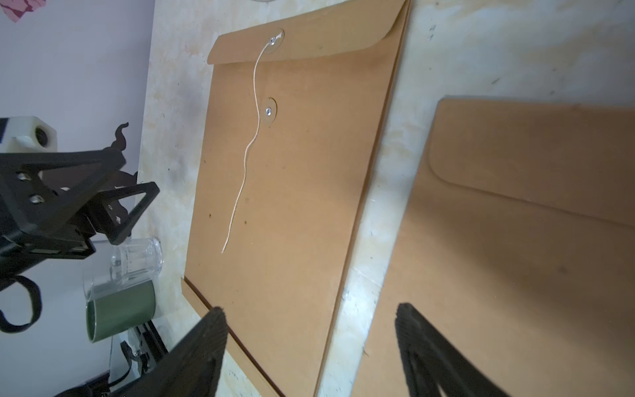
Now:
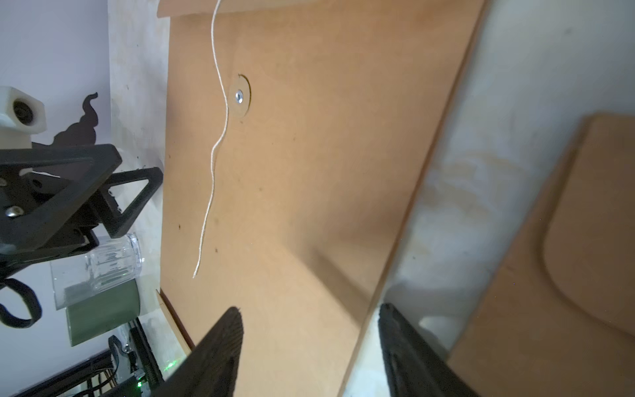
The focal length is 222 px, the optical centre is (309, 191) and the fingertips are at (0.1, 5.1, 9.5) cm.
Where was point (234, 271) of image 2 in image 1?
[261, 233]
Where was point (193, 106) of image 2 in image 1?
[230, 122]
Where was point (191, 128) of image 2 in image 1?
[226, 137]
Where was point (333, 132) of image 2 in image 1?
[331, 124]
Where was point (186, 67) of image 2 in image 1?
[225, 96]
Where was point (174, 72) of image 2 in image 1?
[214, 100]
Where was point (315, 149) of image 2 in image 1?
[320, 134]
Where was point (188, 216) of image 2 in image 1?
[219, 204]
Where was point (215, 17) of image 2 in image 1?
[257, 63]
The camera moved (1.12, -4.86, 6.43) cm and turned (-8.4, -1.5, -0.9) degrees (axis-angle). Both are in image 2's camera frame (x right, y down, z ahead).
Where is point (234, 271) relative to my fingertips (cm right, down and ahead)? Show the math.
Match in image 1: (261, 233)
Lens distortion: small
Without the rotation = (261, 233) rotated by (8.4, 1.5, 0.9) degrees = (267, 199)
Parallax in y = 199 - 271 = -72 px
Pixels from centre = 199 - 191 = 8 px
Depth = (focal length * move down - pixels from centre * move ahead) / parallax = (222 * (-4.86) - 8 * 6.43) / (-72) = (-1078.92 - 51.44) / (-72) = -1130.36 / (-72) = 15.7 cm
Right of the camera ≈ -5.3 cm
Down from the camera ≈ 5.3 cm
Offset = (right, down, depth) - fingertips = (-5.3, 5.3, 15.7) - (0.1, 5.1, 9.5) = (-5.4, 0.2, 6.2) cm
Between the fingers? no
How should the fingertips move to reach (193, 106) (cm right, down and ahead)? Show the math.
Match in image 1: (230, 122)
Lens distortion: small
Without the rotation = (230, 122) rotated by (8.4, 1.5, 0.9) degrees = (233, 84)
Parallax in x = 233 - 193 = 40 px
Pixels from centre = 233 - 309 = -76 px
Depth = (focal length * move right - pixels from centre * move ahead) / parallax = (222 * 1.12 - (-76) * 6.43) / 40 = (248.64 - (-488.68)) / 40 = 737.32 / 40 = 18.4 cm
Right of the camera ≈ -9.6 cm
Down from the camera ≈ -6.5 cm
Offset = (right, down, depth) - fingertips = (-9.6, -6.5, 18.4) - (0.1, 5.1, 9.5) = (-9.7, -11.6, 8.9) cm
Between the fingers? no
